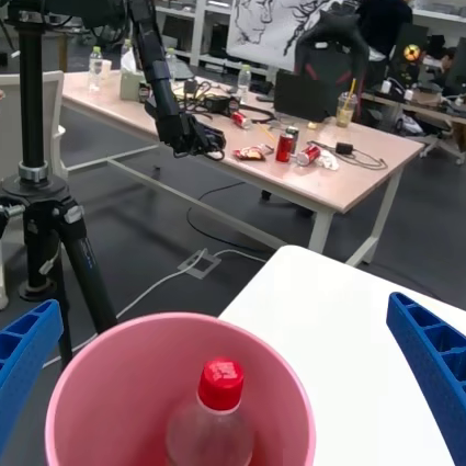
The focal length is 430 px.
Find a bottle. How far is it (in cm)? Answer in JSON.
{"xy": [200, 465], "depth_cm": 28.8}
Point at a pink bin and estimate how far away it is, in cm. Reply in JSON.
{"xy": [82, 405], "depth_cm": 28.8}
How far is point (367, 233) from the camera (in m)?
2.795
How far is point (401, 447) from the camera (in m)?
0.504
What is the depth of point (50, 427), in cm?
24.2
